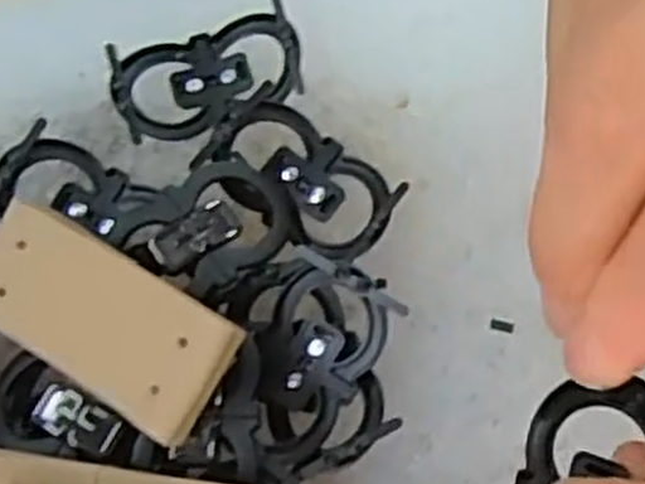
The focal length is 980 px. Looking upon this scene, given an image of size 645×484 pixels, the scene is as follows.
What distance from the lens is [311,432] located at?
22.3 centimetres

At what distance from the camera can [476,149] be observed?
243 millimetres

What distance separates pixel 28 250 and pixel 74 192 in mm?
29

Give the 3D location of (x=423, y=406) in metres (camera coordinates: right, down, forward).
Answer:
(0.024, 0.038, 0.230)

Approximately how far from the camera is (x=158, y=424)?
0.20 metres

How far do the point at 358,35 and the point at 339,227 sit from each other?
0.174 ft

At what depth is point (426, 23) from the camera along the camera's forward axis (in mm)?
254

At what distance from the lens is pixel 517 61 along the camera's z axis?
0.816ft

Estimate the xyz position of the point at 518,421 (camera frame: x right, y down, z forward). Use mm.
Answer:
(45, 41, 225)

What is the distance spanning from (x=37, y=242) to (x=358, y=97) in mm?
86

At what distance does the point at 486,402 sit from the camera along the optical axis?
22.8 cm

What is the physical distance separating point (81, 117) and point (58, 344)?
2.72 inches

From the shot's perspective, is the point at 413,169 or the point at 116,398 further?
the point at 413,169

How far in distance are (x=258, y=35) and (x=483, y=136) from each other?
63 millimetres

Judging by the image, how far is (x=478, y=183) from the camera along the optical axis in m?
0.24

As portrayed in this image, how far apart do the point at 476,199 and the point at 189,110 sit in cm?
7.6

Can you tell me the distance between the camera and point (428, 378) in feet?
0.76

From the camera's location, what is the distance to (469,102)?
9.74 inches

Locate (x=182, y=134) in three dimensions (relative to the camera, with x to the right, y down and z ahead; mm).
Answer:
(-36, -27, 250)

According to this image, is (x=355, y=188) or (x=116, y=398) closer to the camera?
(x=116, y=398)
